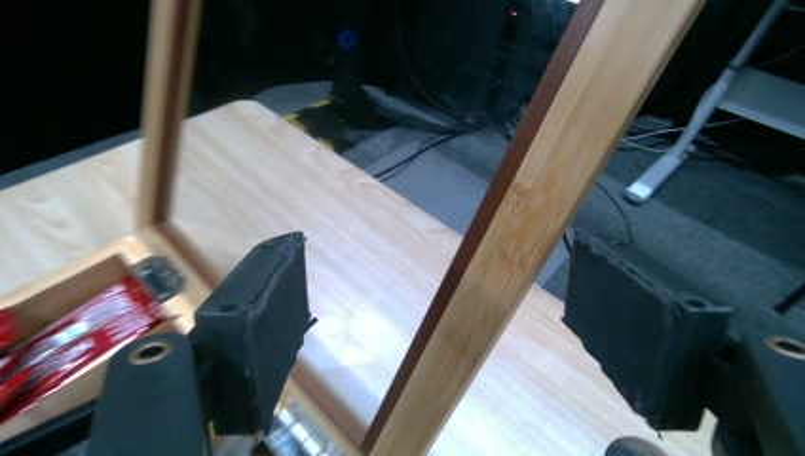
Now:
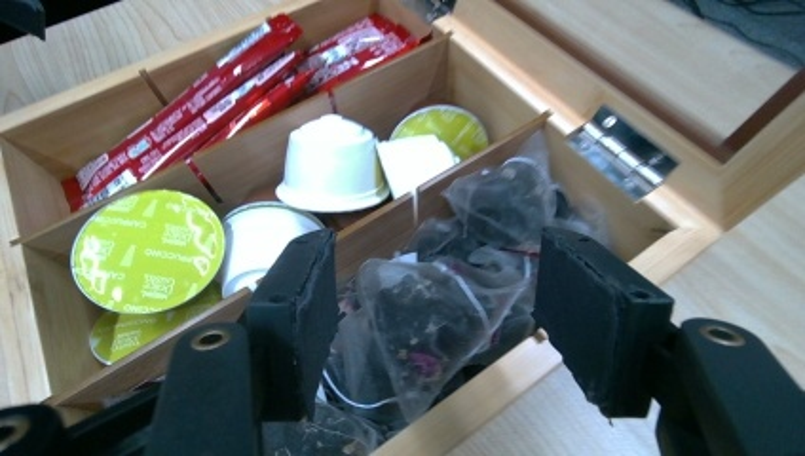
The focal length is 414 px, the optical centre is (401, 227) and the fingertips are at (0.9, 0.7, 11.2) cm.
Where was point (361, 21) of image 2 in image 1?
[107, 290]
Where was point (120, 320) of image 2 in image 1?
out of view
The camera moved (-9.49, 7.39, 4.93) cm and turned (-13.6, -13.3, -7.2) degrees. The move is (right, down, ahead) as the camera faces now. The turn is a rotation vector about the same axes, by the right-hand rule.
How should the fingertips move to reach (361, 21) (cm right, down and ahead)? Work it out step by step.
Same point in image 1: (107, 290)
Lens distortion: small
Corrected for the turn = (107, 290) rotated by (13.6, 13.3, 7.2) degrees = (234, 162)
Shift in y = 162 - 21 = 141 px
Pixels from centre = 162 - 227 = -65 px
Depth = (focal length * move down - pixels from centre * move ahead) / shift = (414 * 7.39 - (-65) * 4.93) / 141 = (3059.46 - (-320.45)) / 141 = 3379.91 / 141 = 24.0 cm
Right of the camera = (x - centre x) * depth / focal length = (361 - 401) * 24.0 / 414 = -2.3 cm
Down from the camera = (y - centre y) * depth / focal length = (21 - 227) * 24.0 / 414 = -11.9 cm
From the fingertips = (right, down, depth) - fingertips = (-2.3, -11.9, 24.0) - (0.9, 0.7, 11.2) = (-3.2, -12.6, 12.8) cm
Would closing now pinch that exact spot? no
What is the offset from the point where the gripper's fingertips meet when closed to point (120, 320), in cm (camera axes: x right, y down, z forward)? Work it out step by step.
Same point in image 1: out of view, so can't triangulate
Estimated depth: about 16.9 cm
Right of the camera = (x - centre x) * depth / focal length = (120 - 401) * 16.9 / 414 = -11.5 cm
Down from the camera = (y - centre y) * depth / focal length = (320 - 227) * 16.9 / 414 = 3.8 cm
From the fingertips = (right, down, depth) - fingertips = (-11.5, 3.8, 16.9) - (0.9, 0.7, 11.2) = (-12.4, 3.1, 5.7) cm
Would closing now pinch that exact spot? no
